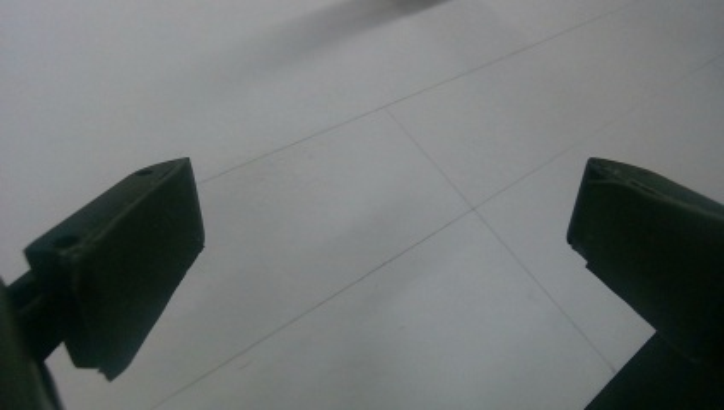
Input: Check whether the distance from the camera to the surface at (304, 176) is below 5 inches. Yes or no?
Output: no
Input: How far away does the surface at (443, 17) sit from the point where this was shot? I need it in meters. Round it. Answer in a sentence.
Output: The distance between the lens and the surface at (443, 17) is 0.32 meters.
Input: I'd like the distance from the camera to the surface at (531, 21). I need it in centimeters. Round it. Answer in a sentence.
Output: The z-distance from the camera to the surface at (531, 21) is 33 centimeters.
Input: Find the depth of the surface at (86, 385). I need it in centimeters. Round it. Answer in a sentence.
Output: Relative to the camera, the surface at (86, 385) sits at a depth of 15 centimeters.
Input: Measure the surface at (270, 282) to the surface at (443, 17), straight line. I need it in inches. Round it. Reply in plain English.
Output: Straight-line distance, the surface at (270, 282) to the surface at (443, 17): 10 inches.
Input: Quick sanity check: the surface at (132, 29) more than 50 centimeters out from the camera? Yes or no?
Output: no
